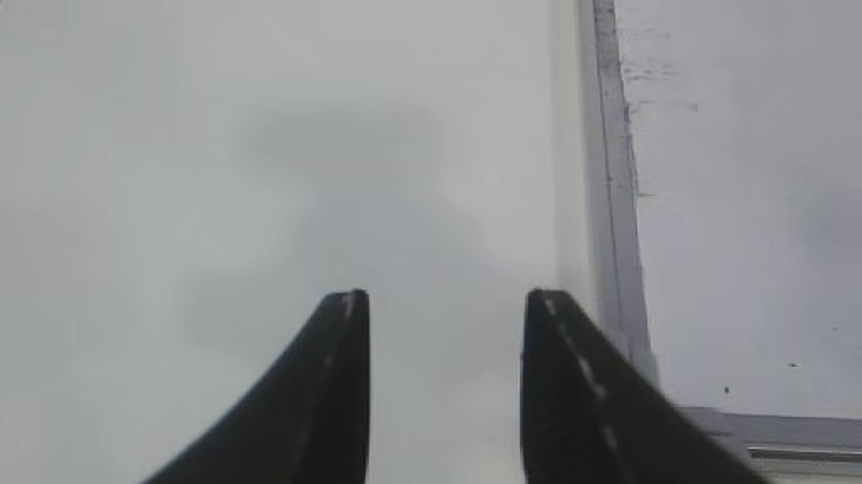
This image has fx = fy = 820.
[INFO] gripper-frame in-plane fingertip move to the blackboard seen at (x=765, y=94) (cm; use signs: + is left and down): (-15.7, 5.0)
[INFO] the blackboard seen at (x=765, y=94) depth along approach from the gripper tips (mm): 282
